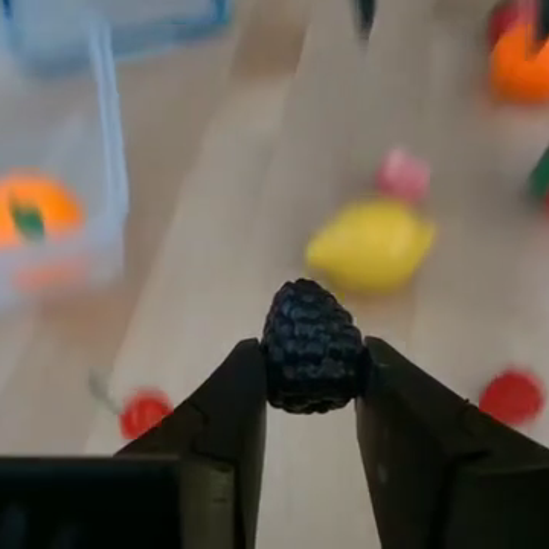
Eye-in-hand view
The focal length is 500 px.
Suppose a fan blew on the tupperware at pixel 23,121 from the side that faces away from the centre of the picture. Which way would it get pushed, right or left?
Right.
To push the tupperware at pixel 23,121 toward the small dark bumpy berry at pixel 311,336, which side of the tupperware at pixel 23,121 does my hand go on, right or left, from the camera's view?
Left.
